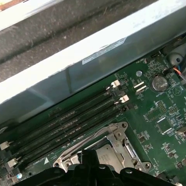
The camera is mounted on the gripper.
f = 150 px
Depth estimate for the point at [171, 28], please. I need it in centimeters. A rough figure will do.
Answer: Around 15cm.
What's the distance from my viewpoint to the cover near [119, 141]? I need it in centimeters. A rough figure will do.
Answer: Around 18cm.
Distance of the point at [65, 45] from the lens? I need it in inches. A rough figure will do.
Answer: Around 2in.
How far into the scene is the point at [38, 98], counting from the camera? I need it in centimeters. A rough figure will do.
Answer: Around 12cm.
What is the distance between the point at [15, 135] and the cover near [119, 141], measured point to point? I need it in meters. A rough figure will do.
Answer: Around 0.12m.
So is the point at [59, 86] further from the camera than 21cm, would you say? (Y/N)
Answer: N.
